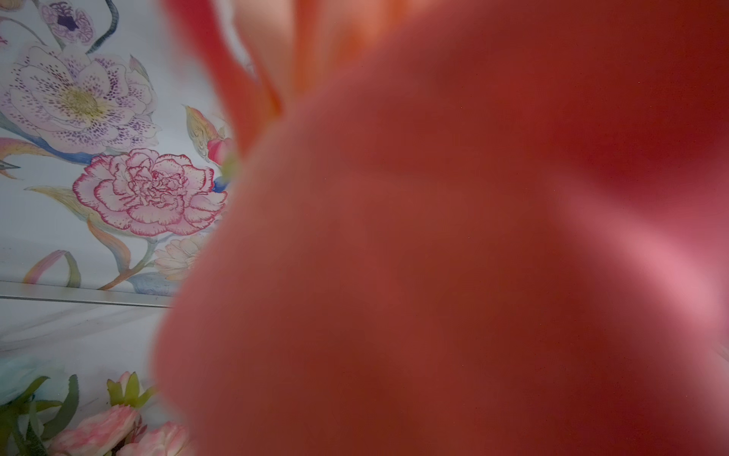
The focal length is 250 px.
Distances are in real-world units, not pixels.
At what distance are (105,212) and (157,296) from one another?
0.498 feet

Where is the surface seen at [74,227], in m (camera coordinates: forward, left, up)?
(0.322, 0.362, -0.006)

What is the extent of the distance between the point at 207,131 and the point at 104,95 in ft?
0.323

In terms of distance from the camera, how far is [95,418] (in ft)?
0.728

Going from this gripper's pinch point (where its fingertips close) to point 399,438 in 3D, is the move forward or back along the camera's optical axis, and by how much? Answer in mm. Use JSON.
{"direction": "back", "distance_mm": 37}

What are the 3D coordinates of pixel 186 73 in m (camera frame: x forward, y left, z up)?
(0.299, 0.205, 0.164)

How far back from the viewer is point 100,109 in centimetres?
27.9

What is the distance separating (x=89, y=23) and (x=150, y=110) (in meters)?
0.080

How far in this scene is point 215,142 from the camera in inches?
13.88

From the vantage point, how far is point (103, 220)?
0.335m

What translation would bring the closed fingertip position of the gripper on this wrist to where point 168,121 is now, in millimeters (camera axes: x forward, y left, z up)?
(219, 237, 167)

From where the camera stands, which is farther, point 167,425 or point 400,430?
point 167,425

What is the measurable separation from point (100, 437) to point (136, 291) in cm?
24.2

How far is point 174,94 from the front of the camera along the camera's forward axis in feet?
0.997

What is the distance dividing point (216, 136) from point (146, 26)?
0.120m

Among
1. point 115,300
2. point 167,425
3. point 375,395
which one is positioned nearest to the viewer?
point 375,395

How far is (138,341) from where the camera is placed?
1.108 ft

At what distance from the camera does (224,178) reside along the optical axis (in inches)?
15.13

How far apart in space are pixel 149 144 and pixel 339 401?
382 millimetres

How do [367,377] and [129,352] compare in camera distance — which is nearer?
[367,377]

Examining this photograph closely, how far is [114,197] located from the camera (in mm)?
328

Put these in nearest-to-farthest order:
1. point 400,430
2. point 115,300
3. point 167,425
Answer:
point 400,430
point 167,425
point 115,300

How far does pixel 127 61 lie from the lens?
10.65 inches

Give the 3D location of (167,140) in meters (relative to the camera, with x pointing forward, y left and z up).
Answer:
(0.324, 0.246, 0.097)

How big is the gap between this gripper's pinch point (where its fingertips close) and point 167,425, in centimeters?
26.4

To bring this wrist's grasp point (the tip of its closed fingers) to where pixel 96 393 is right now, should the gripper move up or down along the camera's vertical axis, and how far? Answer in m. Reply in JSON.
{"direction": "down", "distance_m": 0.122}
